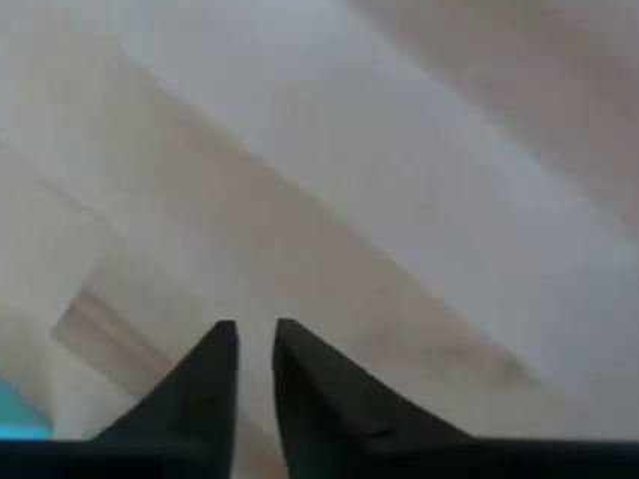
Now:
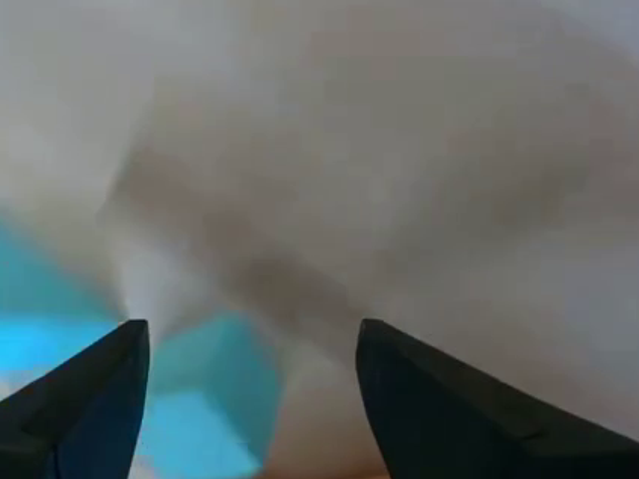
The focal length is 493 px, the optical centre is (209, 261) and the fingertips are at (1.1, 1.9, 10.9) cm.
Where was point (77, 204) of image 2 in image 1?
[27, 331]
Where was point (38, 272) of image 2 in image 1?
out of view
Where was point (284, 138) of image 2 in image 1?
[200, 299]
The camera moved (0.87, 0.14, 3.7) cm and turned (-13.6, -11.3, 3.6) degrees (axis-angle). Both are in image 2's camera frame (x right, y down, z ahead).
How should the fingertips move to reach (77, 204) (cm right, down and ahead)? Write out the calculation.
In image 1: (27, 331)
Lens distortion: small
With the camera's turn undone = (27, 331) rotated by (13.6, 11.3, -3.6) degrees = (133, 220)
Parallax in x = 133 - 77 = 56 px
Pixels from centre = 133 - 209 = -76 px
Depth = (focal length · move right - pixels from centre · move ahead) / parallax = (493 · 0.87 - (-76) · 3.7) / 56 = (428.91 - (-281.2)) / 56 = 710.11 / 56 = 12.7 cm
Right of the camera = (x - centre x) · depth / focal length = (77 - 209) · 12.7 / 493 = -3.4 cm
Down from the camera = (y - centre y) · depth / focal length = (204 - 261) · 12.7 / 493 = -1.5 cm
Offset = (right, down, depth) - fingertips = (-3.4, -1.5, 12.7) - (1.1, 1.9, 10.9) = (-4.5, -3.4, 1.8) cm
Would the fingertips close on that exact spot? no
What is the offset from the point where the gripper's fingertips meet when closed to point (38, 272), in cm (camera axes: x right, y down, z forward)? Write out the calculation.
In image 1: out of view, so can't triangulate
Estimated depth ≈ 14.0 cm
Right of the camera = (x - centre x) · depth / focal length = (38 - 209) · 14.0 / 493 = -4.9 cm
Down from the camera = (y - centre y) · depth / focal length = (272 - 261) · 14.0 / 493 = 0.3 cm
Offset = (right, down, depth) - fingertips = (-4.9, 0.3, 14.0) - (1.1, 1.9, 10.9) = (-6.0, -1.6, 3.1) cm
Would the fingertips close on that exact spot? no
